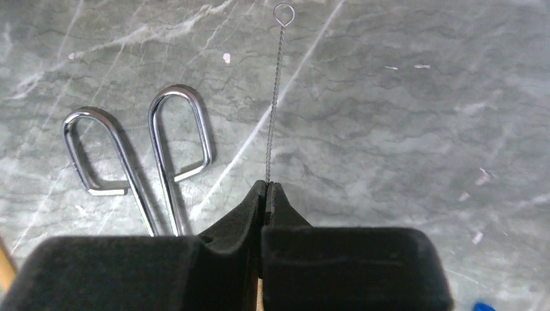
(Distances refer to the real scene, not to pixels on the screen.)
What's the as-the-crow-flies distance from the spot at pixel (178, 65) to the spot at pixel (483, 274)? Approximately 23.0cm
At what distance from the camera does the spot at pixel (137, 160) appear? Approximately 15.7cm
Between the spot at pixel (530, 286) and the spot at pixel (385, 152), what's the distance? Approximately 14.4cm
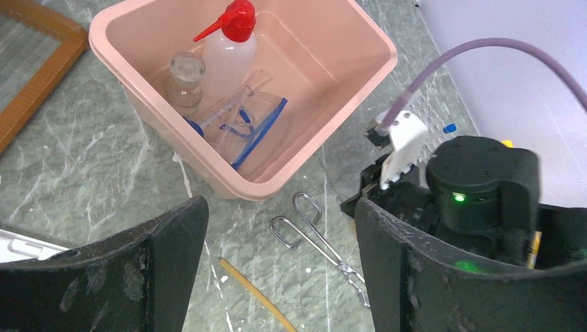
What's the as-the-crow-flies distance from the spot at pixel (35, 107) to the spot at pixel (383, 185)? Approximately 38.1cm
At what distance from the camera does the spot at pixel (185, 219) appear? Approximately 11.8cm
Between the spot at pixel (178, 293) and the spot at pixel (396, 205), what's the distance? Approximately 25.3cm
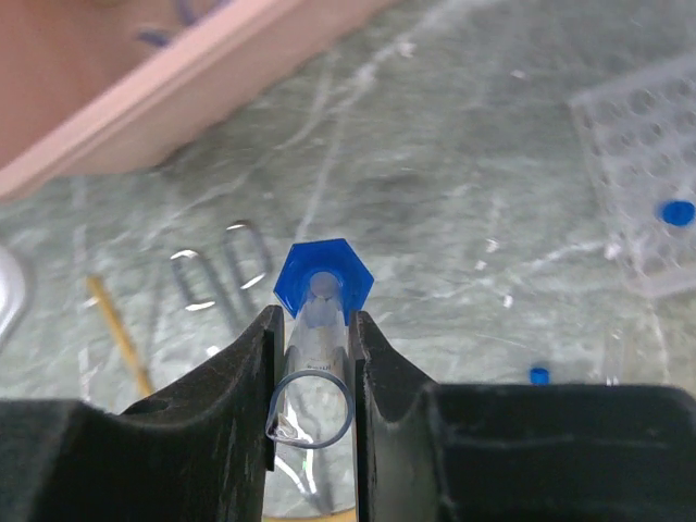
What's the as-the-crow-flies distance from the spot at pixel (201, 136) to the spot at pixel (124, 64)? Approximately 7.3cm
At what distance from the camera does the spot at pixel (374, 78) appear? Approximately 32.8cm
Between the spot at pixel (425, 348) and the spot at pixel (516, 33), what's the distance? Approximately 22.3cm
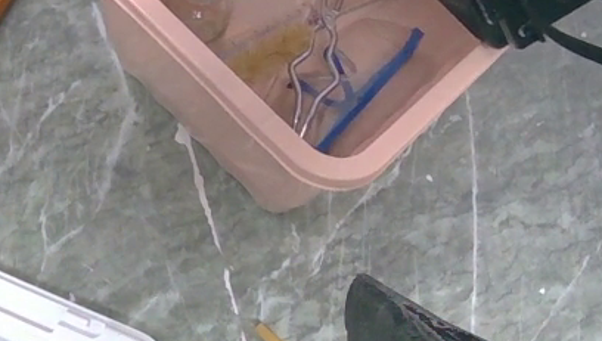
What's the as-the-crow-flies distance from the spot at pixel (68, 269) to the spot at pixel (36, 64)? Approximately 15.2cm
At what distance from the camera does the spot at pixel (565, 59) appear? Approximately 54.4cm
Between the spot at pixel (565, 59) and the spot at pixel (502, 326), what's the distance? Approximately 22.4cm
